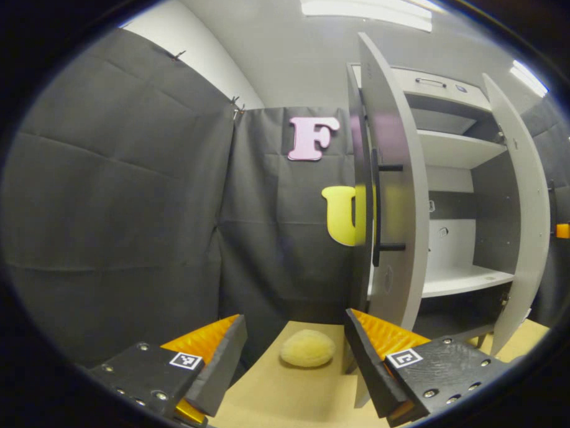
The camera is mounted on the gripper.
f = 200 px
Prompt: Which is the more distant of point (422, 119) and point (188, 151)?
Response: Point (188, 151)

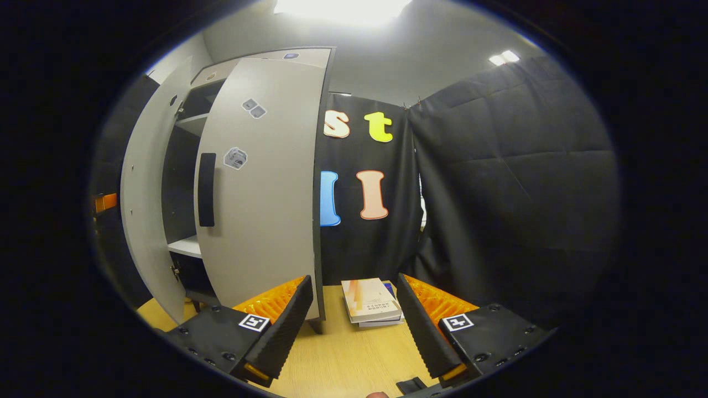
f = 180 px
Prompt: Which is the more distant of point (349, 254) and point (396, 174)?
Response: Point (396, 174)

